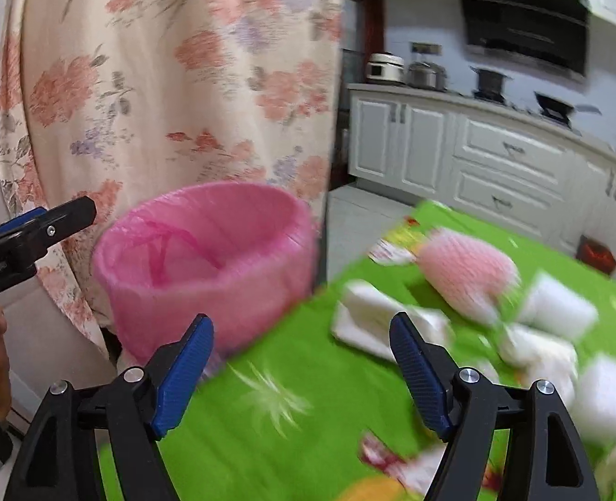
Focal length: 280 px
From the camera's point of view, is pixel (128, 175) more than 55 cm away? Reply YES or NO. NO.
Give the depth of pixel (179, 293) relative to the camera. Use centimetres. About 18.9 cm.
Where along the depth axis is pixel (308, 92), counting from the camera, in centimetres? About 56.0 cm.
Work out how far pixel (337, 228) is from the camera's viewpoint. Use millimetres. About 1666 mm.
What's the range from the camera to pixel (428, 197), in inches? About 67.6 in.
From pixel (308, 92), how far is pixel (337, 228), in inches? About 44.8 in.
